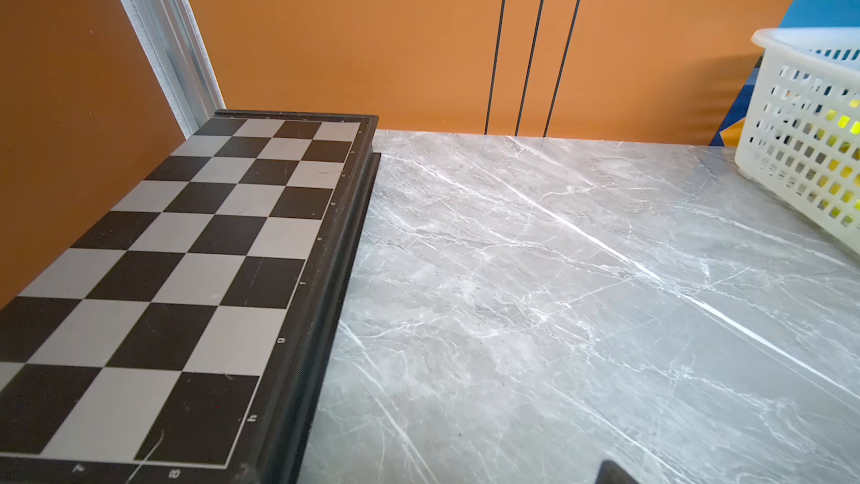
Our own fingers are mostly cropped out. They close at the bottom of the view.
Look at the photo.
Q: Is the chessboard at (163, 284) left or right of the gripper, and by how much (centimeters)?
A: 14.4 cm to the left
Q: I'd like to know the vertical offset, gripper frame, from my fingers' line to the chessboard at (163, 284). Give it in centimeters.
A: 0.6 cm up
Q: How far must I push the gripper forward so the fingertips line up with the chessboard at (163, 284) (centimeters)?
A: 10.4 cm
